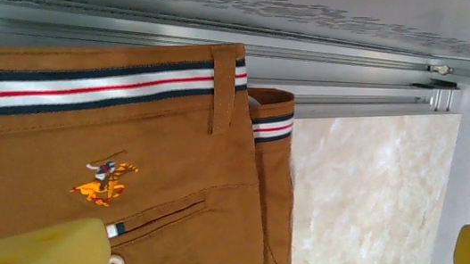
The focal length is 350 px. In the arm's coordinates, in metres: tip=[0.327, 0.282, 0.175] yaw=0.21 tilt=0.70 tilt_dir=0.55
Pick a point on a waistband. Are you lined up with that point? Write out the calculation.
Waistband: at (107, 85)
Where the gripper would land if lowered straight down: (134, 129)
Gap right in the image: about -0.012 m
Gap up in the image: about 0.026 m
Image right, in the arm's axes = (cos(yaw), sin(yaw)) = (cos(0.21), sin(0.21)) = (0.978, 0.208)
Image up, in the arm's axes = (-sin(yaw), cos(yaw)) = (-0.208, 0.978)
Move = gap right * image right + gap up * image up = -0.012 * (0.978, 0.208) + 0.026 * (-0.208, 0.978) = (-0.017, 0.023) m
Goal = tip + move = (0.327, 0.282) + (-0.017, 0.023) = (0.310, 0.305) m
Distance to move = sqrt((-0.017)^2 + 0.023^2) = 0.029 m
Lined up (within 0.02 m)? 0.029 >= 0.02, so no
